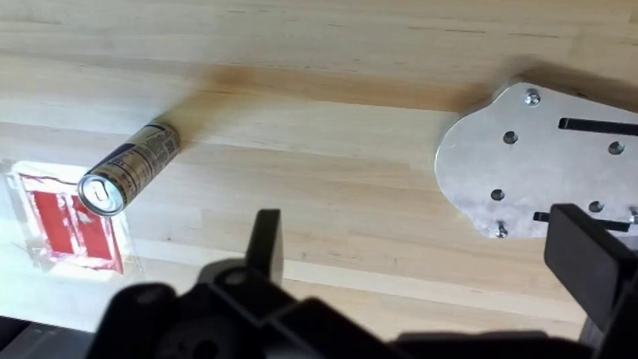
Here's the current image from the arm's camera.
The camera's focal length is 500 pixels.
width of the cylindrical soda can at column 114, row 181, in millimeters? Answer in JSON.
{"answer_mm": 50}

